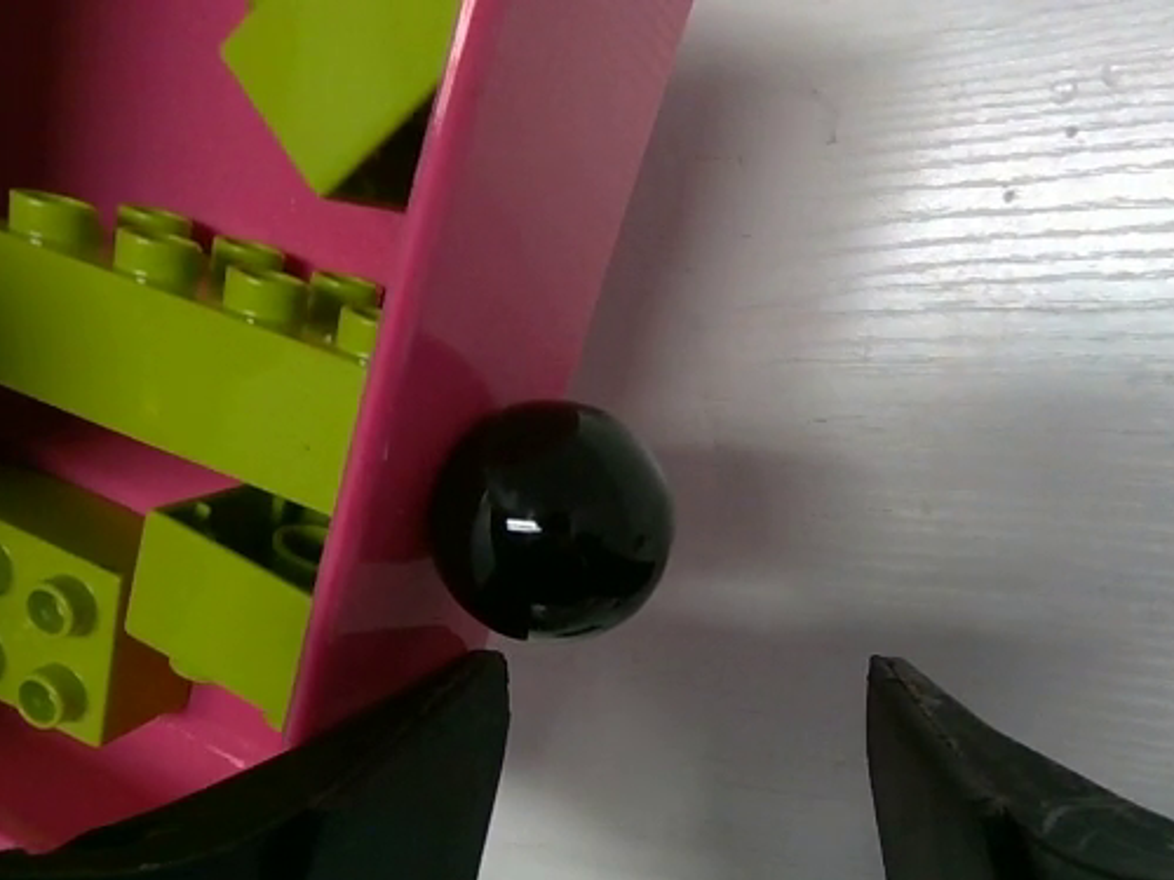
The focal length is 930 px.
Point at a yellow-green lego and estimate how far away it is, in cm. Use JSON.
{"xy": [62, 662], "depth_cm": 14.3}
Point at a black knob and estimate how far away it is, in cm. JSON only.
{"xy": [552, 522], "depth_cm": 11.0}
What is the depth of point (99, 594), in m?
0.138
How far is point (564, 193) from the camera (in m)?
0.113
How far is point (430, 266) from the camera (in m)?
0.095
